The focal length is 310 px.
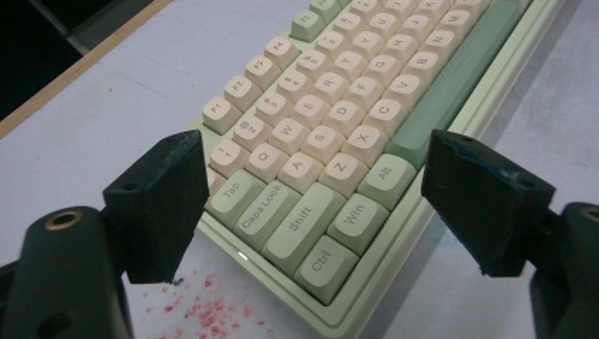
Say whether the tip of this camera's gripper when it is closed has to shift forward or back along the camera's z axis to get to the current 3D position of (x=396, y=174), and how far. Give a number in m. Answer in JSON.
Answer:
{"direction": "forward", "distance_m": 0.024}

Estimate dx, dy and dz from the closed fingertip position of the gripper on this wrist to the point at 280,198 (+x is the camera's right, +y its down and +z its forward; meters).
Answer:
(-0.014, 0.018, 0.033)

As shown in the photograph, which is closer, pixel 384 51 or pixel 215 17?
pixel 384 51

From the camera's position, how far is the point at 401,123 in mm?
150

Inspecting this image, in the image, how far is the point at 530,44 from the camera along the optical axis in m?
0.164

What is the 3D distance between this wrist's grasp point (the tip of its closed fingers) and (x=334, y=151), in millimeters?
45

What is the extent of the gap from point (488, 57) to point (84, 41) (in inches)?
66.38

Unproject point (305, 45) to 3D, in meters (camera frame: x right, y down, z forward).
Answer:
(0.004, -0.081, 0.200)

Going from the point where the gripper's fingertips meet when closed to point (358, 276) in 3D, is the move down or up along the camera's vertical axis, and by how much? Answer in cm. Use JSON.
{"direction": "down", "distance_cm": 4.6}

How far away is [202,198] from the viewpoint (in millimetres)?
102

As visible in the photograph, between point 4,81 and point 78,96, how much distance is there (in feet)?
4.698

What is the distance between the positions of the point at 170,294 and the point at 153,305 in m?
0.011

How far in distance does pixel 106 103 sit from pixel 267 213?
247mm

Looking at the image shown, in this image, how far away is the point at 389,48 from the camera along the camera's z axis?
6.84 inches

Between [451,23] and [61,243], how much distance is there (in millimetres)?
198

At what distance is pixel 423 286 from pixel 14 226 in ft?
0.943

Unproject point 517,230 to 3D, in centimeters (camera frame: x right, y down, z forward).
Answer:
(5.2, 1.5, 7.3)

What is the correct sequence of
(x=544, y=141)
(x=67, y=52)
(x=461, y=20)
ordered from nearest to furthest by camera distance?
(x=544, y=141)
(x=461, y=20)
(x=67, y=52)

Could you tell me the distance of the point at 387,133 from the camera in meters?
0.147

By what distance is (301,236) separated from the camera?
0.419 feet

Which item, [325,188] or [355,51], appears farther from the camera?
[355,51]

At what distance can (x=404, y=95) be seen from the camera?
15.2 cm

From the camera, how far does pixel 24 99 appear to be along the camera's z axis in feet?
4.444

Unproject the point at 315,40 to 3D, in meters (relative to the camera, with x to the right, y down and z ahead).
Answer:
(0.010, -0.085, 0.201)

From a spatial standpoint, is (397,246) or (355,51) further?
(355,51)

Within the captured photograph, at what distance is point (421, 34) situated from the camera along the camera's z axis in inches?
6.90

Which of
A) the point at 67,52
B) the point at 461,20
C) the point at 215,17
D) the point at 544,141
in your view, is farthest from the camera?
the point at 67,52
